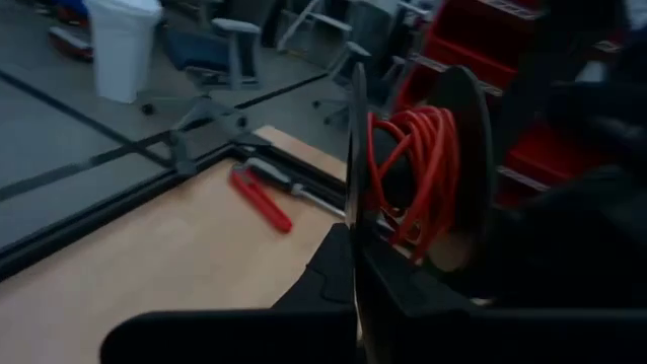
Q: how far away is the spool located at 415,182 from the camera in this shot
Answer in centimetres. Just the number.
A: 11.5
Q: I'm wondering how far the point at 213,173 is from the spool located at 415,182. Answer in centimetres. Just the number.
A: 45.8
Q: Which is farther from the spot the photo was taken from, the point at 94,106 or the point at 337,105?
A: point at 337,105
